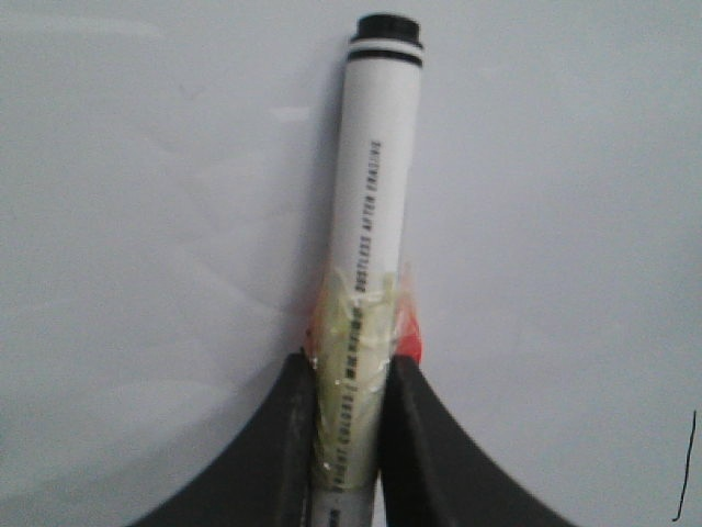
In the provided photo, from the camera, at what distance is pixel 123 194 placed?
10.6 cm

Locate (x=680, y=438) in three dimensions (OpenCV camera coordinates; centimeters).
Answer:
(11.5, 6.9, 19.2)

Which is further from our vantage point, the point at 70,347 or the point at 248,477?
the point at 70,347

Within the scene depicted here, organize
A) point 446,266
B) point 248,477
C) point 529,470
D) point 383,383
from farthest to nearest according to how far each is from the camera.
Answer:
1. point 529,470
2. point 446,266
3. point 383,383
4. point 248,477

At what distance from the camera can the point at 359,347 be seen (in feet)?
0.32

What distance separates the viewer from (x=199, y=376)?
11.7 centimetres

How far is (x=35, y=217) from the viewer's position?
0.10m

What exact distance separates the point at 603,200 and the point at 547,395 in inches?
2.35

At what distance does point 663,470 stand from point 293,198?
173 mm

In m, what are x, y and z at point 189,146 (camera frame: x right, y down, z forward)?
(-0.032, -0.019, 0.107)

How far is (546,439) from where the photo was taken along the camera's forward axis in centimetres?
16.8

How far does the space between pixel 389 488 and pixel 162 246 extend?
64 millimetres

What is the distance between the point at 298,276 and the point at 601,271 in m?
0.09

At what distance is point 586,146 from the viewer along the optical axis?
0.14 meters

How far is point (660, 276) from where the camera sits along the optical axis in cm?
16.4

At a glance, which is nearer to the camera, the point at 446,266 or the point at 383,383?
the point at 383,383

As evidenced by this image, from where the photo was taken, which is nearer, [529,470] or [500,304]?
[500,304]

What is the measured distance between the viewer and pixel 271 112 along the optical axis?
0.11m

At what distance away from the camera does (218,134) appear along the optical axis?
10.7cm

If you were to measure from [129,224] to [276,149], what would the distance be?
0.107 feet

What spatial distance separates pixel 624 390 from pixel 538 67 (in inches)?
4.31

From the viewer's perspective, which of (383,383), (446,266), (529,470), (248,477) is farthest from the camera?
(529,470)

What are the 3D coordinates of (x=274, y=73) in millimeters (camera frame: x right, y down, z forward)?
(-15, -33, 106)
